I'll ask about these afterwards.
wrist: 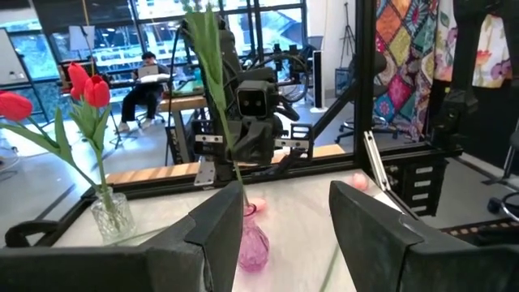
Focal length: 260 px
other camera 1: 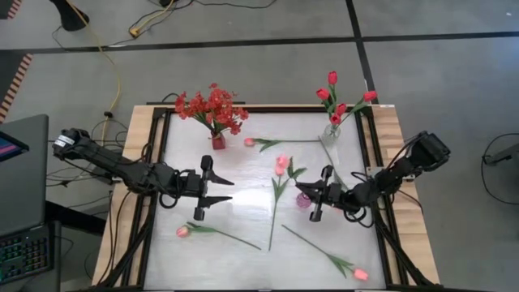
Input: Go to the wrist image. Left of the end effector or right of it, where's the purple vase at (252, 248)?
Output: Left.
